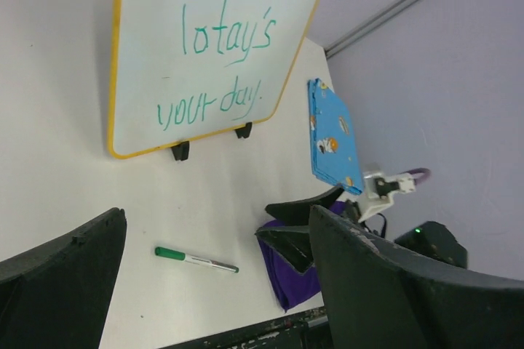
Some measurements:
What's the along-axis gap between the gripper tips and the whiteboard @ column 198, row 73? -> 11.1 inches
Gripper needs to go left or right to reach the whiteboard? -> left
